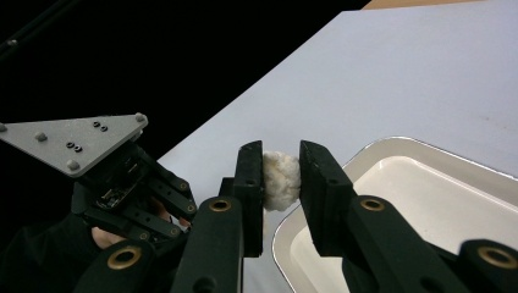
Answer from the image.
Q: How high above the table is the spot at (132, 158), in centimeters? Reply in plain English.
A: Its height is 13.1 cm.
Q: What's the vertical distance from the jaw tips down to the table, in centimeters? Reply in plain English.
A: I'd estimate 12.7 cm.
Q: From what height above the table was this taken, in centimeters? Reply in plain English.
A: It's 19.5 cm up.
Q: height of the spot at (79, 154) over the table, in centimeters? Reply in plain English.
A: Its height is 16.2 cm.
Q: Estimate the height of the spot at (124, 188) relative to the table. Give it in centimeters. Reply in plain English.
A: Its height is 11.9 cm.
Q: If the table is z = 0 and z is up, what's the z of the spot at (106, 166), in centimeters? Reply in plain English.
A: It's 14.1 cm up.
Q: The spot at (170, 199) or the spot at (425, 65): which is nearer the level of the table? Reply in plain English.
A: The spot at (425, 65) is lower.
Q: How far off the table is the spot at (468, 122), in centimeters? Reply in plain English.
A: It's 0.0 cm up.
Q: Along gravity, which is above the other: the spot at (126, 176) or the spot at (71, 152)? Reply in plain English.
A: The spot at (71, 152) is higher.
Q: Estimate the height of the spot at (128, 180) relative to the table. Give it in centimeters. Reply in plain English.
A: It's 12.0 cm up.
